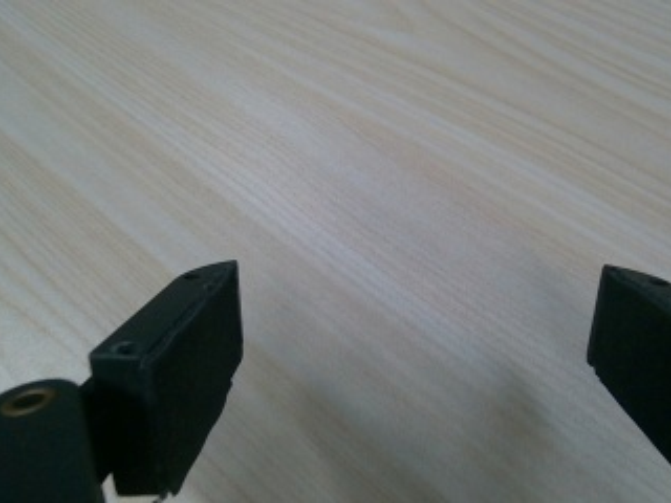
Does pixel x=336, y=263 fall at a range of less than 6.4 centimeters from the camera?
No.

Looking at this photo, what's the depth of pixel x=611, y=252, in centimeters? Reply in plain English.
Pixel x=611, y=252 appears at a camera distance of 13.7 centimeters.

Distance of pixel x=646, y=137 from the lens, in centimeters? Reply in plain English.
The z-distance from the camera to pixel x=646, y=137 is 15.6 centimeters.

What's the depth of pixel x=166, y=95 in this frame, in centimeters? Reply in plain English.
Pixel x=166, y=95 lies at roughly 17.2 centimeters from the camera.

